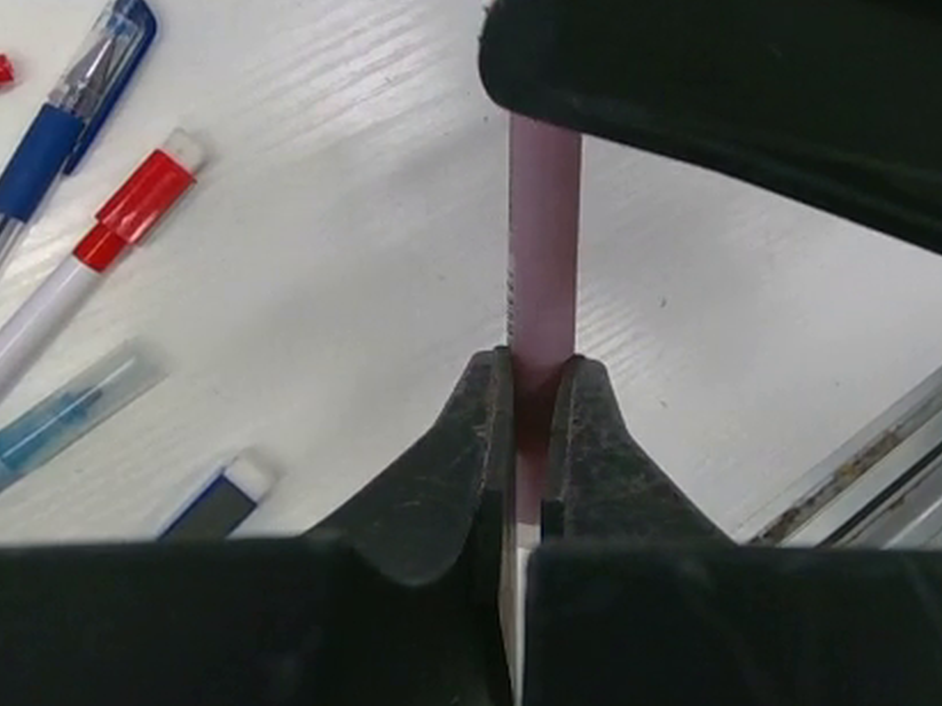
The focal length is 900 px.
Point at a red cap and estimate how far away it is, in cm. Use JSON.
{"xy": [163, 177], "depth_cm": 22.4}
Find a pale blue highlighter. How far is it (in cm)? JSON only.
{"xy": [127, 372], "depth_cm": 22.9}
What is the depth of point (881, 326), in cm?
31.7
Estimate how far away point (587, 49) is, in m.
0.096
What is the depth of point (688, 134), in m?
0.096
